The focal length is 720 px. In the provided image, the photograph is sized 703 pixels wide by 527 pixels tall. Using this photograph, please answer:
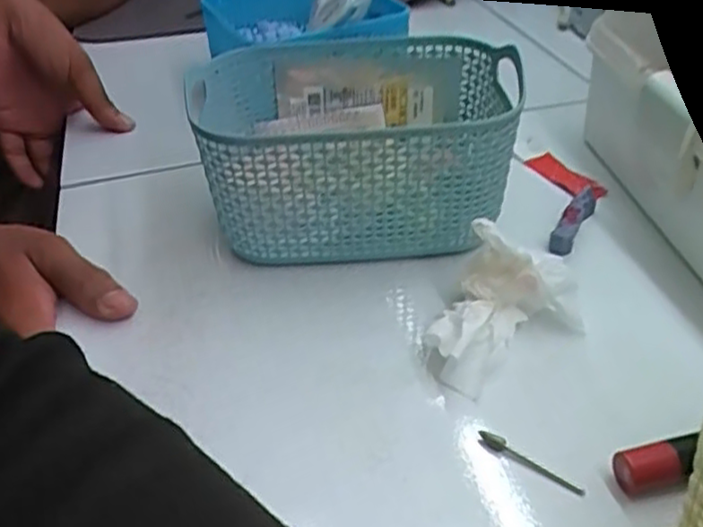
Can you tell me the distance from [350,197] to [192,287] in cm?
10.1

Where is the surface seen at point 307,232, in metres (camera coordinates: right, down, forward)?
(-0.023, -0.016, 0.367)

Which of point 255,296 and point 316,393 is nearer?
point 316,393

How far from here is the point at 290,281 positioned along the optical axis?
0.37 metres

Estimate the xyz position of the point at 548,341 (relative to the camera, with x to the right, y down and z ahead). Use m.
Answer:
(0.092, 0.036, 0.338)

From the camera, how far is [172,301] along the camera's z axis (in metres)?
0.37

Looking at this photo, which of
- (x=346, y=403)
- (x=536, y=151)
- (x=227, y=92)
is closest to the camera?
(x=346, y=403)

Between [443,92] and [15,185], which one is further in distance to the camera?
[15,185]

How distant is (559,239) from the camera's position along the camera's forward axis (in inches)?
15.01

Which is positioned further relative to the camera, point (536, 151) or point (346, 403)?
point (536, 151)

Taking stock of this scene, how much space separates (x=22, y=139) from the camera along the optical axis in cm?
55.3

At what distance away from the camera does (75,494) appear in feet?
0.65

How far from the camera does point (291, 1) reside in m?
0.57

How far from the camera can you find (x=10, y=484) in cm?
19.6

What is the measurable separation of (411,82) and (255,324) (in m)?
0.18

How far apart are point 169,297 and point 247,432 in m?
0.10

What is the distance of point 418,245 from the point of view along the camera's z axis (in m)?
0.38

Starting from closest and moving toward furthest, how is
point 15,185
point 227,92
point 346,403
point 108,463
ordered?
point 108,463, point 346,403, point 227,92, point 15,185

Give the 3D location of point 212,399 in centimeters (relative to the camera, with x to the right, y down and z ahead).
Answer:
(-6.2, 6.1, 32.0)

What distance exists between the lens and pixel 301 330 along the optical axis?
351mm

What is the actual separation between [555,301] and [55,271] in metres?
0.25

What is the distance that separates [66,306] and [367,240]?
0.16m

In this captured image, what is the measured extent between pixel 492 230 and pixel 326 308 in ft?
0.30
